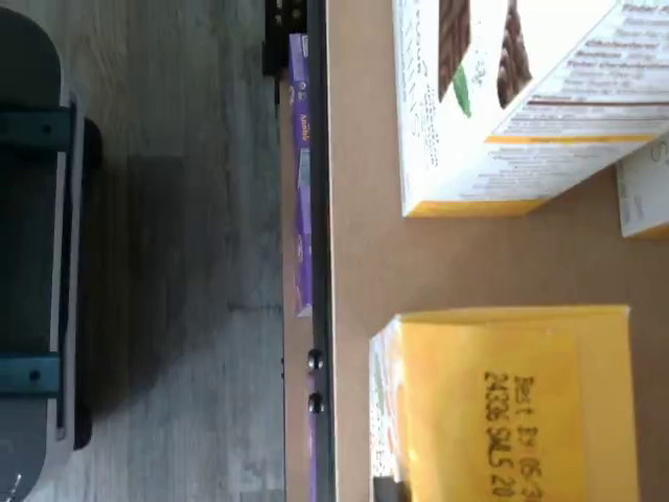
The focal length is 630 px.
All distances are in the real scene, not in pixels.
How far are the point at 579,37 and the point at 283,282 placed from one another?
0.81 meters

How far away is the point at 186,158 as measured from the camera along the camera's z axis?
39.00 inches

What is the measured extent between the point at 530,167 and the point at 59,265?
55.3 centimetres

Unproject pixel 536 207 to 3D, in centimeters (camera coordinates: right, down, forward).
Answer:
(8.1, -2.3, 26.6)

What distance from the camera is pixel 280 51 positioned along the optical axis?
924 mm

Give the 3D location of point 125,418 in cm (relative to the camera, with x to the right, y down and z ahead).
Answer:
(-31.5, 22.6, 91.8)

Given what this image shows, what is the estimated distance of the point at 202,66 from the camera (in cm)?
101.8

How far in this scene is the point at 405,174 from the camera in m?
0.25

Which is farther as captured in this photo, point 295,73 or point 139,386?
point 139,386

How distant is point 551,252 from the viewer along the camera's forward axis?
264mm

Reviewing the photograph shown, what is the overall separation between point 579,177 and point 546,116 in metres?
0.06

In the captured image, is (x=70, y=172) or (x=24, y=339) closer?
(x=24, y=339)

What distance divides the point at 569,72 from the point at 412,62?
0.350 ft

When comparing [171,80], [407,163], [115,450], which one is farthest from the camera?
[171,80]

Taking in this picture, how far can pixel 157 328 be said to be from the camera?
37.13 inches

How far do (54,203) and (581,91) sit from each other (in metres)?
0.60

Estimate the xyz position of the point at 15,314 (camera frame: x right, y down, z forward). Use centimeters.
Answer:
(-31.7, 5.0, 61.2)

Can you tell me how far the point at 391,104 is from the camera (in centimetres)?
26.5

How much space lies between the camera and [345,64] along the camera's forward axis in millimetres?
266

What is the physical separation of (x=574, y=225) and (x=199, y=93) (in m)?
0.85

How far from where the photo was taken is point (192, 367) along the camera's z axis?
940 millimetres

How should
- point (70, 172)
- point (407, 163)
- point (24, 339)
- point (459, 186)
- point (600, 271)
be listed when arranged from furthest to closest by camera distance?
point (70, 172) → point (24, 339) → point (600, 271) → point (407, 163) → point (459, 186)
